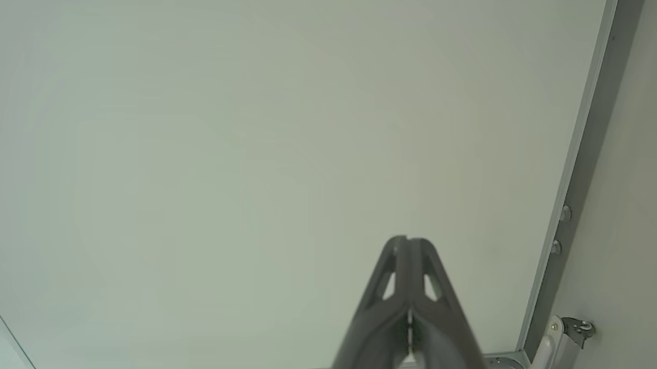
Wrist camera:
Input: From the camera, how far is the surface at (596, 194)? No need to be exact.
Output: The camera sees the surface at (596, 194) at a depth of 0.72 m.
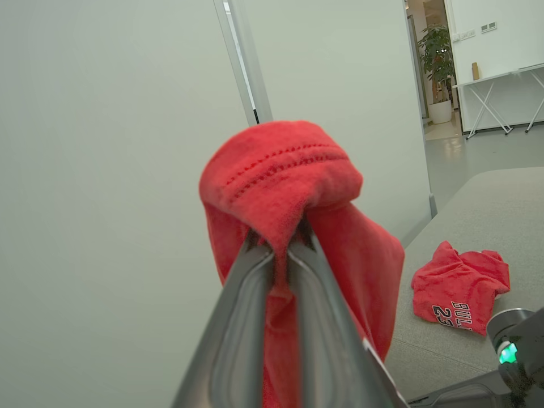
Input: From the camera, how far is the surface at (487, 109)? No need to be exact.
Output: The camera sees the surface at (487, 109) at a depth of 3.67 m.
